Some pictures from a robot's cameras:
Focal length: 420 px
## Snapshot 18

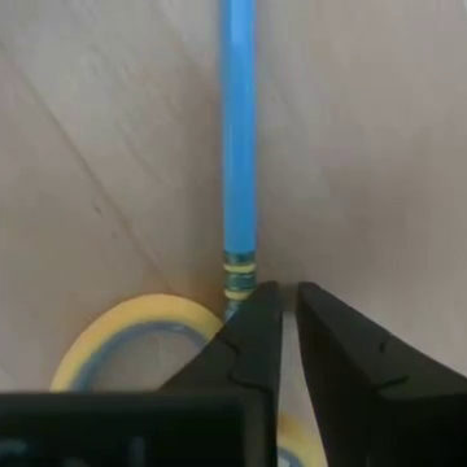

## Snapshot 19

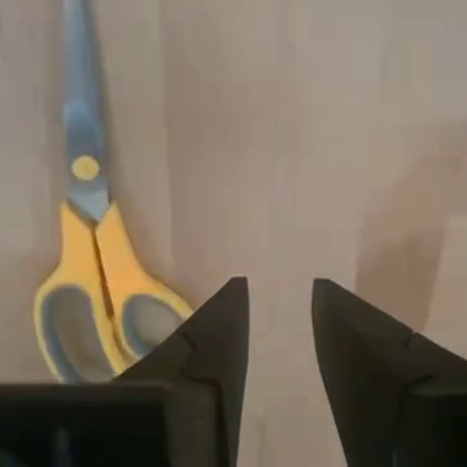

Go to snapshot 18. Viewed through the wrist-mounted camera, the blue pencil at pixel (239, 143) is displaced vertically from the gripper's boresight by 0.042 m up.
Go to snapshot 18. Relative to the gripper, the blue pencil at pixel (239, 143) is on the left.
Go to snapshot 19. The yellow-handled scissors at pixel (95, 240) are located 0.109 m from the end effector's fingertips.
